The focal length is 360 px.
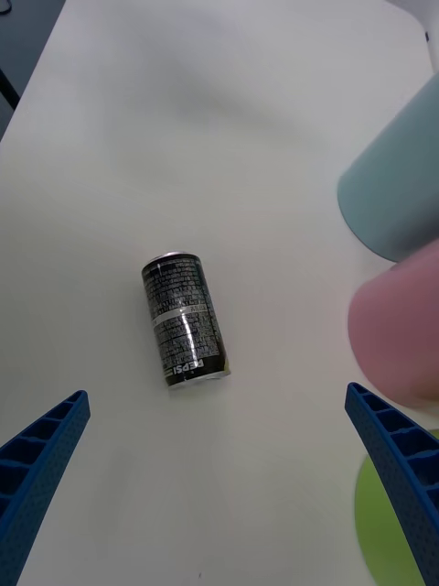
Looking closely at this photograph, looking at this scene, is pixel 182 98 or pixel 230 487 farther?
pixel 182 98

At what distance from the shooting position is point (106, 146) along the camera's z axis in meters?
0.366

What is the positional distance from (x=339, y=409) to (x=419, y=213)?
216mm

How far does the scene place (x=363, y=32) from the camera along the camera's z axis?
0.633m

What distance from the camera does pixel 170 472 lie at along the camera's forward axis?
0.276 meters

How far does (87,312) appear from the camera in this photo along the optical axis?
0.983 ft

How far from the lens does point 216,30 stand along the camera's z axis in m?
0.496

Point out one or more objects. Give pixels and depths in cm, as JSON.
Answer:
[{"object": "small black-and-grey can", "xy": [184, 320], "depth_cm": 27.2}, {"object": "blue bin", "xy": [396, 181], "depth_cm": 36.9}, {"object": "pink bin", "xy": [401, 328], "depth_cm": 31.7}]

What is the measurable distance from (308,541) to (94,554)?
16.7cm

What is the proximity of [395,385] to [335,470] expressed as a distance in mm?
100

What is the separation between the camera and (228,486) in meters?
0.285

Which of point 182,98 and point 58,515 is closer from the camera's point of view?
point 58,515

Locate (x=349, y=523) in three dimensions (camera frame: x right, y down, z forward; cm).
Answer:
(11.6, 19.6, 30.6)

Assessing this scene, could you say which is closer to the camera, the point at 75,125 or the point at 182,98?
the point at 75,125

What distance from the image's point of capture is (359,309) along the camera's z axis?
372 millimetres

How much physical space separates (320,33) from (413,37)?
0.805 ft

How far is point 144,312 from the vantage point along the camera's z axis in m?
0.316

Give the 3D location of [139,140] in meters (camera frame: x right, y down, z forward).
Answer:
(-0.081, -0.166, 0.383)
